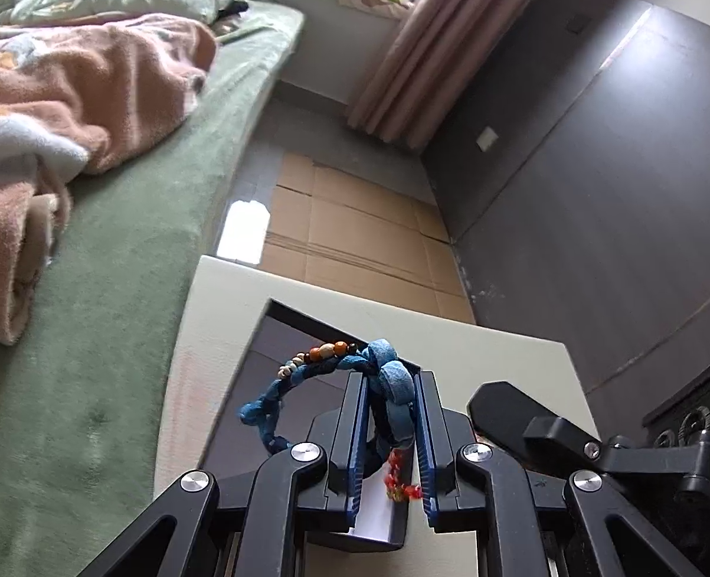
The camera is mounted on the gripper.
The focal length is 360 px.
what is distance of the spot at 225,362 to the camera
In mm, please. 224 millimeters.
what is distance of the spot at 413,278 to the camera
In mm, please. 1093 millimeters.
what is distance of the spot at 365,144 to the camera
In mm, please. 1550 millimeters.
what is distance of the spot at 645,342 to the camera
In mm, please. 561 millimeters.
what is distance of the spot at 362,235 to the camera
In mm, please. 1123 millimeters.
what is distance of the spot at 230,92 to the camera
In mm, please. 464 millimeters.
